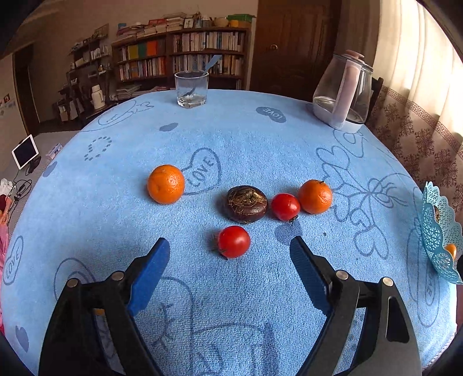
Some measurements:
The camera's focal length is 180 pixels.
Prompt: Check whether the width of the red tomato at pixel (233, 240) is under 4 centimetres.
Response: Yes.

Prompt: Work out how far the spoon is from the camera's viewpoint. [centimeters]
Response: 27.0 centimetres.

Prompt: depth check: the red tomato at pixel (233, 240) vs the dark brown fruit at pixel (246, 204), which is farther
Response: The dark brown fruit.

